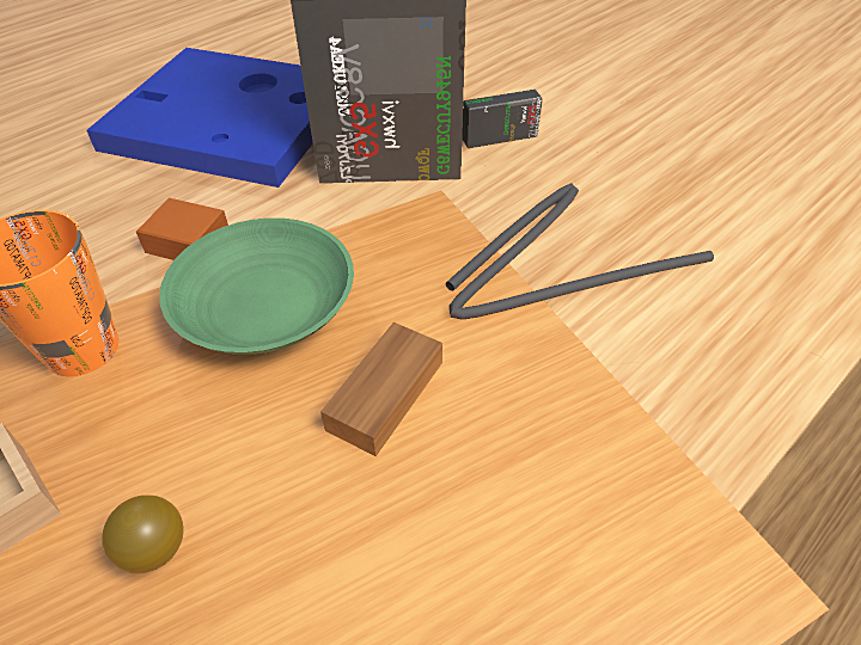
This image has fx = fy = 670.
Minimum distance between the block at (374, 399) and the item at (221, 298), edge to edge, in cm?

about 2.6 cm

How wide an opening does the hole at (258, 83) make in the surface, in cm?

about 2.9 cm

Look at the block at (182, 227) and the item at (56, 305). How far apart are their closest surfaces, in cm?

about 5.4 cm

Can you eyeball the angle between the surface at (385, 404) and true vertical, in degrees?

about 90 deg

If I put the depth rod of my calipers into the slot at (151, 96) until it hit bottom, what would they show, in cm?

about 0.7 cm

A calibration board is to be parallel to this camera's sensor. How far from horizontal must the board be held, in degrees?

about 42 deg

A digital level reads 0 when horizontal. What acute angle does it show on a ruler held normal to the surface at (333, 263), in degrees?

about 40 deg

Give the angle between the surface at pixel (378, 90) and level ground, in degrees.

about 90 deg

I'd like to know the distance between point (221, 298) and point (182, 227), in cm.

about 5.5 cm

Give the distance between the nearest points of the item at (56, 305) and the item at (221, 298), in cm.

about 2.5 cm

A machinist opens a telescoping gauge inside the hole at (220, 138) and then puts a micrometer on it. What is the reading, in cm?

about 1.2 cm

